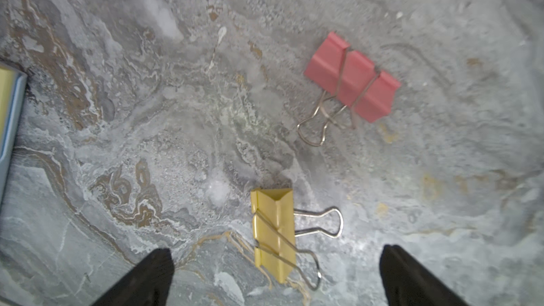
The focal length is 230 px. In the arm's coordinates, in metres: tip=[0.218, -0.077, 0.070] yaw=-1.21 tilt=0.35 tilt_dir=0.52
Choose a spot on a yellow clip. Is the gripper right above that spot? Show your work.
Yellow clip: pixel (273, 234)
Where the gripper would land: (280, 207)
Offset right in the picture ≈ -0.004 m
Offset up in the picture ≈ -0.018 m
Picture right, in the arm's axes = (cos(yaw), sin(yaw)) = (cos(-1.21), sin(-1.21)) = (0.353, -0.936)
Picture up, in the arm's axes = (-sin(yaw), cos(yaw)) = (0.936, 0.353)
Move = offset right * picture right + offset up * picture up = -0.004 * (0.353, -0.936) + (-0.018) * (0.936, 0.353) = (-0.018, -0.003) m
New position = tip + move = (0.218, -0.077) + (-0.018, -0.003) = (0.200, -0.080) m
Distance to move = sqrt((-0.018)^2 + (-0.003)^2) = 0.018 m
Lined up (within 0.02 m)? 0.018 < 0.02, so yes
